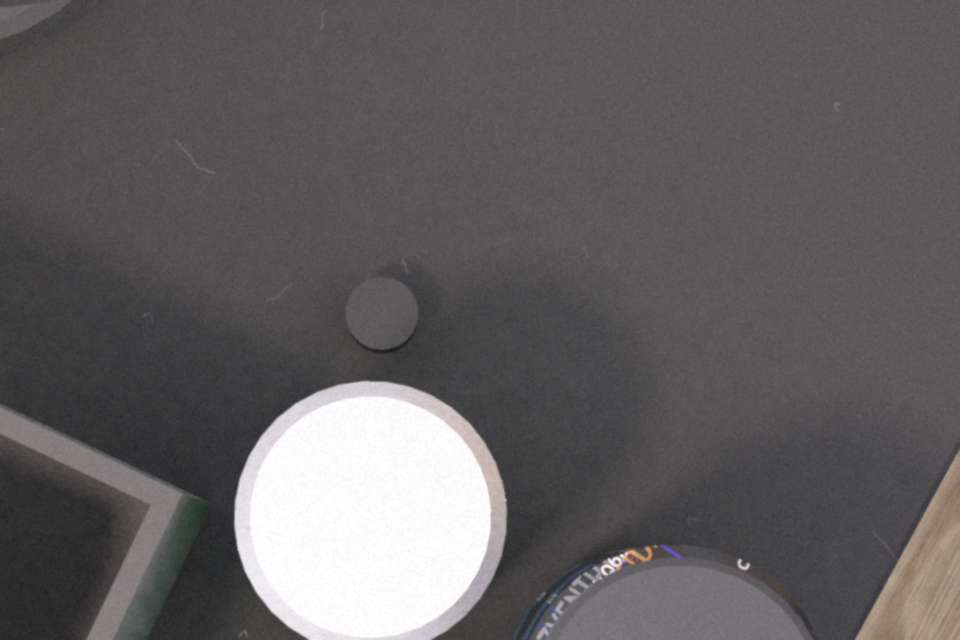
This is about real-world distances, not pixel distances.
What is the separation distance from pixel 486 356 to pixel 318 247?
0.183 ft

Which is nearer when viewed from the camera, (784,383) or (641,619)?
(641,619)

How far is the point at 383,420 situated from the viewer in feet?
2.705

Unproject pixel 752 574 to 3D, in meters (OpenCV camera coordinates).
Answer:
(0.066, 0.062, 0.826)

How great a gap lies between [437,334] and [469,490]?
0.429 feet

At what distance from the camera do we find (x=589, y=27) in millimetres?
956

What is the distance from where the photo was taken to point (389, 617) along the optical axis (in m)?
0.821

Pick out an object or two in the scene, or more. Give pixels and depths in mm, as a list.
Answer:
- cap (382,315): 930 mm

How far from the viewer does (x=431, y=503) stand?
0.823m

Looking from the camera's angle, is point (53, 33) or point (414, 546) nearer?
point (414, 546)

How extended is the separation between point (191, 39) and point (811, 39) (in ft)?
0.570

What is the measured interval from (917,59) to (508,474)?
0.164 meters

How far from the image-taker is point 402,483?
2.702 feet

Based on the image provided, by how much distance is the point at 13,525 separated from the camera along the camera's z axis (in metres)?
0.939

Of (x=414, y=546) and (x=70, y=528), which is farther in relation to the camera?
(x=70, y=528)

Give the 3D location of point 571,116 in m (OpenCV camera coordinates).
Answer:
(0.026, -0.057, 0.954)

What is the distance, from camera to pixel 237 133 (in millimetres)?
952

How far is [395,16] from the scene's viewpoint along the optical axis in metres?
0.955
